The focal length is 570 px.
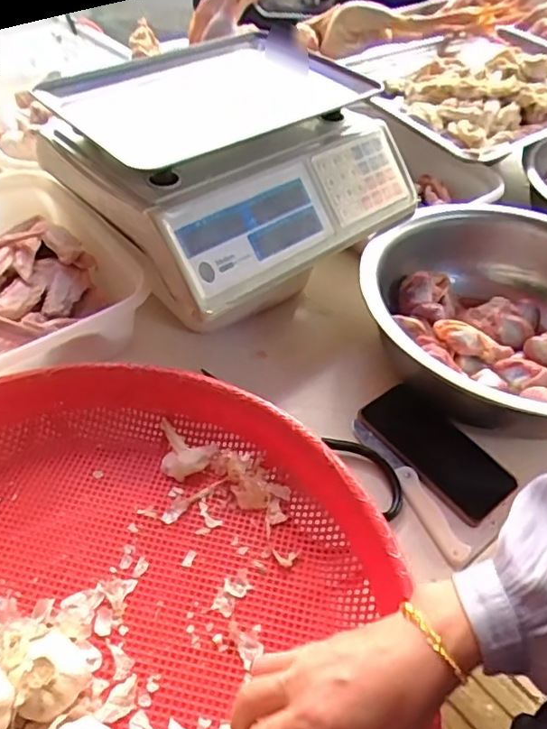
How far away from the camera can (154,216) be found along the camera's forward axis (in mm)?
533

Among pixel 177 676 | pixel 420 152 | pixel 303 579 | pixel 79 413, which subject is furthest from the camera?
pixel 420 152

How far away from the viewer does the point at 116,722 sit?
40.6 centimetres

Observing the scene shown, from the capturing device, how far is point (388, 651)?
33.4 cm

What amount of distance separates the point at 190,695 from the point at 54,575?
0.485ft

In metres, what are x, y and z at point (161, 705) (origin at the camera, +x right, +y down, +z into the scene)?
(-0.082, 0.248, 0.414)

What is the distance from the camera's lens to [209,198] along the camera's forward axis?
55.8cm

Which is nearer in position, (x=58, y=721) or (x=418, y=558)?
(x=58, y=721)

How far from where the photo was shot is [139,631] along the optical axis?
0.447 metres

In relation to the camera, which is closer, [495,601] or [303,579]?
[495,601]

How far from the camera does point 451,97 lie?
2.866 feet

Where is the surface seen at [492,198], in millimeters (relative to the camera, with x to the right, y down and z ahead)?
(293, -222, 763)

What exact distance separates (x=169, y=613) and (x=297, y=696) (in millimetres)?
153

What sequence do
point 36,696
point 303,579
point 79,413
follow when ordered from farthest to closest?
point 79,413 → point 303,579 → point 36,696

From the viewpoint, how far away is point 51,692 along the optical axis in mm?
389

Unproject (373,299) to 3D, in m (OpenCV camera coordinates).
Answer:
(0.100, -0.065, 0.570)

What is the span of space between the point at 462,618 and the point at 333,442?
0.842 feet

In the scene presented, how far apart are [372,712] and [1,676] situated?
0.820 ft

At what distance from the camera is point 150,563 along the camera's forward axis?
0.481m

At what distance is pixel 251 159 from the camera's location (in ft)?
1.913

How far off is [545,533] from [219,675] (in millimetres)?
257

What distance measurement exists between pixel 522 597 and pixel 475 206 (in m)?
0.539

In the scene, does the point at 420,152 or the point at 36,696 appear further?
the point at 420,152
